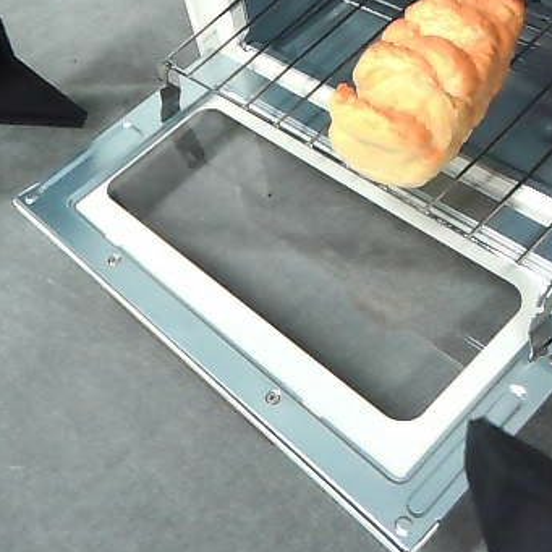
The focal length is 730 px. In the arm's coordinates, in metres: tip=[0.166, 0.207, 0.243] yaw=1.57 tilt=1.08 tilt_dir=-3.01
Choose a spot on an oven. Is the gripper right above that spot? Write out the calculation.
Oven: pixel (363, 316)
Where the gripper would land: below the picture
Gap right in the picture: about 0.028 m
Gap up in the picture: about 0.176 m
Picture right, in the arm's axes = (cos(yaw), sin(yaw)) = (cos(1.57), sin(1.57)) = (0.001, 1.000)
Picture up, in the arm's axes = (-sin(yaw), cos(yaw)) = (-1.000, 0.001)
Move = gap right * picture right + gap up * picture up = 0.028 * (0.001, 1.000) + 0.176 * (-1.000, 0.001) = (-0.176, 0.028) m
Goal = tip + move = (0.166, 0.207) + (-0.176, 0.028) = (-0.010, 0.235) m
Length of the move = sqrt((-0.176)^2 + 0.028^2) = 0.178 m
Lined up (within 0.02 m)? 0.178 >= 0.02, so no
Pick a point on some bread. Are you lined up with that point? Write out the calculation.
Bread: pixel (428, 78)
Where the gripper would land: below the picture
Gap right in the picture: about 0.070 m
Gap up in the picture: about 0.212 m
Picture right, in the arm's axes = (cos(yaw), sin(yaw)) = (cos(1.57), sin(1.57)) = (0.001, 1.000)
Picture up, in the arm's axes = (-sin(yaw), cos(yaw)) = (-1.000, 0.001)
Move = gap right * picture right + gap up * picture up = 0.070 * (0.001, 1.000) + 0.212 * (-1.000, 0.001) = (-0.212, 0.070) m
Goal = tip + move = (0.166, 0.207) + (-0.212, 0.070) = (-0.046, 0.277) m
Length of the move = sqrt((-0.212)^2 + 0.070^2) = 0.223 m
Lined up (within 0.02 m)? 0.223 >= 0.02, so no
